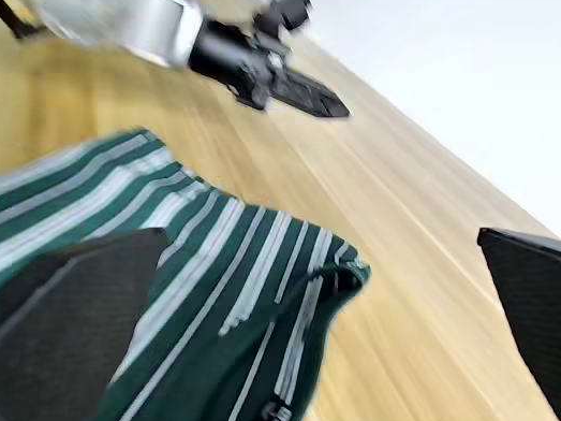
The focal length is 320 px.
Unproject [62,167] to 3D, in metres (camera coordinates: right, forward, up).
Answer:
(-0.139, 0.214, 0.028)

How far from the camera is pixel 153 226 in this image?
214 mm

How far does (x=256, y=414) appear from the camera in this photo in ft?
0.522

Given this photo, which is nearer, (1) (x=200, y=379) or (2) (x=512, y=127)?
(1) (x=200, y=379)

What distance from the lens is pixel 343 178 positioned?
1.277 ft

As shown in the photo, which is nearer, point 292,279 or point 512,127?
point 292,279

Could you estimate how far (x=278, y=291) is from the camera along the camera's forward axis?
216 millimetres

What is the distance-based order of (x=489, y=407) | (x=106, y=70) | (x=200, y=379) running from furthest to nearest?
(x=106, y=70)
(x=489, y=407)
(x=200, y=379)

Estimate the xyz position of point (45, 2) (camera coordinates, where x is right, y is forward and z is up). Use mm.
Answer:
(-160, 227, 141)

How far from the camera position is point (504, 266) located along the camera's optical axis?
0.081 meters

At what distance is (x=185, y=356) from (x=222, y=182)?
149 mm

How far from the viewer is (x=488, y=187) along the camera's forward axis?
0.651m

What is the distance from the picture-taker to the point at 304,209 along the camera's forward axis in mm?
302

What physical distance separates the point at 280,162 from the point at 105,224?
19.2 centimetres

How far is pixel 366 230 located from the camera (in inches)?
12.82

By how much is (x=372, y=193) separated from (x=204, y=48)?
24.2 cm

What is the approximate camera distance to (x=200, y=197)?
0.824 feet

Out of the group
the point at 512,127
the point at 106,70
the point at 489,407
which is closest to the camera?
the point at 489,407

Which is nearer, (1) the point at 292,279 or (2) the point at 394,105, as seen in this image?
(1) the point at 292,279

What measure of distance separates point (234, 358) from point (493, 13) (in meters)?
0.774

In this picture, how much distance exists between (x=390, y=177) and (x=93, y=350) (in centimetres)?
44.7

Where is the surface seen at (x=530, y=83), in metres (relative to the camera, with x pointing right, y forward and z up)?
(0.462, 0.584, 0.235)

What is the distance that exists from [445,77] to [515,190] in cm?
27.5
